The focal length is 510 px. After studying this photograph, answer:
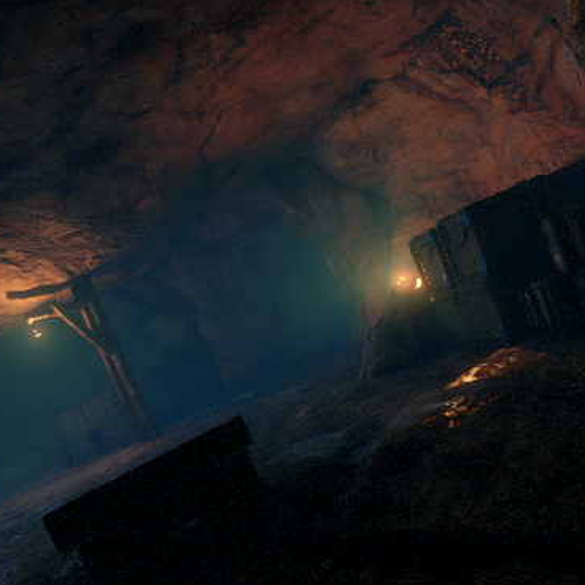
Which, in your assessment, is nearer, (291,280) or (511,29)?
(511,29)

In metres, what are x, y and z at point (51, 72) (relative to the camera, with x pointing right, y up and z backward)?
(-2.62, 2.38, -6.52)

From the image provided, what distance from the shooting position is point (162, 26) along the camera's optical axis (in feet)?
21.2

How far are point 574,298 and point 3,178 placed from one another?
27.3 ft

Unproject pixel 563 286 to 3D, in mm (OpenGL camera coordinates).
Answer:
(2938, 58, -5226)

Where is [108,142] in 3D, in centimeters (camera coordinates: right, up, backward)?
(-270, 218, -857)

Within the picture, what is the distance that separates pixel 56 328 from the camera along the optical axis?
65.6 feet

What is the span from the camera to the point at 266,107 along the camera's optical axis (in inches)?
392

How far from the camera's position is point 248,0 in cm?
650

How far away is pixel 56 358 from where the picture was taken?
66.3 feet

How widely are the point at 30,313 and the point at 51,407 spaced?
8.73 metres

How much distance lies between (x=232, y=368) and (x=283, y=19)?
1194 centimetres

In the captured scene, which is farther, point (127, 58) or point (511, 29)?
point (511, 29)

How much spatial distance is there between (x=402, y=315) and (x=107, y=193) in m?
5.58

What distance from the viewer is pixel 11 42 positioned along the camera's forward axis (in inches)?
225

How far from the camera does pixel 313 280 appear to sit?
21283 millimetres

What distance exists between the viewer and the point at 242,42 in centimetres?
715

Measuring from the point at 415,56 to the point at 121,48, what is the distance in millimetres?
5043

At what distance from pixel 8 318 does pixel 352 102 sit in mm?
10766

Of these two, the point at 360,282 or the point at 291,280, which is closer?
the point at 360,282

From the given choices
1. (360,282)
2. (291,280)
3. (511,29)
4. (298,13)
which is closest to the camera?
(298,13)

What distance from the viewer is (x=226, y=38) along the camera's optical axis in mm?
6971

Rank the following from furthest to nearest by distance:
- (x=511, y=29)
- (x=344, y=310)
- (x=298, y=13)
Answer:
(x=344, y=310) → (x=511, y=29) → (x=298, y=13)
